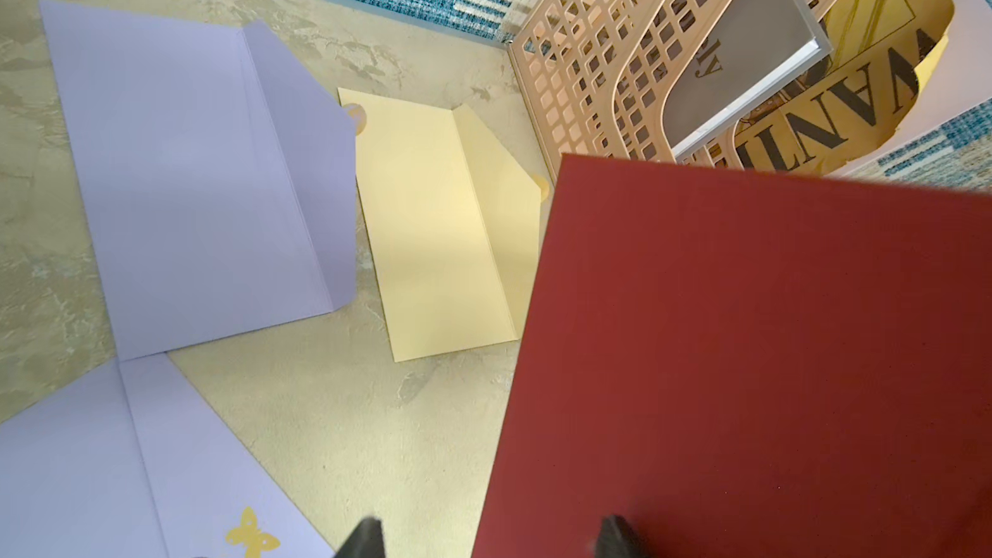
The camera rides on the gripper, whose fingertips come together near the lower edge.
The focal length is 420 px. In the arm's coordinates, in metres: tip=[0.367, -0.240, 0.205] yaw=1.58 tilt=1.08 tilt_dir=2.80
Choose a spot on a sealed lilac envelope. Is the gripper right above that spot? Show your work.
Sealed lilac envelope: at (40, 551)
Where the gripper would land: (318, 545)
Gap right in the picture: about -0.112 m
Gap up in the picture: about -0.002 m
Picture right, in the arm's axes = (cos(yaw), sin(yaw)) = (cos(1.58), sin(1.58)) = (-0.009, 1.000)
Picture up, in the arm's axes = (-sin(yaw), cos(yaw)) = (-1.000, -0.009)
Move = gap right * picture right + gap up * picture up = -0.112 * (-0.009, 1.000) + (-0.002) * (-1.000, -0.009) = (0.003, -0.112) m
Target = tip + move = (0.367, -0.240) + (0.003, -0.112) = (0.370, -0.352) m
Distance to move = sqrt(0.003^2 + (-0.112)^2) = 0.112 m
Lined up (within 0.02 m)? 0.112 >= 0.02, so no
